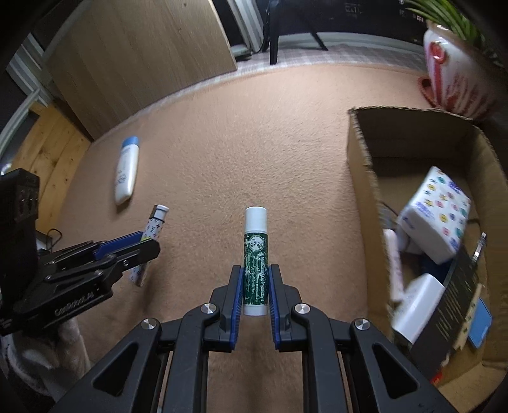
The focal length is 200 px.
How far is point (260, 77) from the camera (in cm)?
29.3
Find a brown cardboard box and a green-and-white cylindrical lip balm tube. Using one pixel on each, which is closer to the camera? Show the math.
Brown cardboard box: at (394, 145), depth ~ 15.2 cm
Green-and-white cylindrical lip balm tube: at (256, 228), depth ~ 12.2 cm
Compare the depths: 12.2 < 15.2
Closer: green-and-white cylindrical lip balm tube
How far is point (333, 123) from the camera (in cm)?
20.8
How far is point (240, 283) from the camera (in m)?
0.106
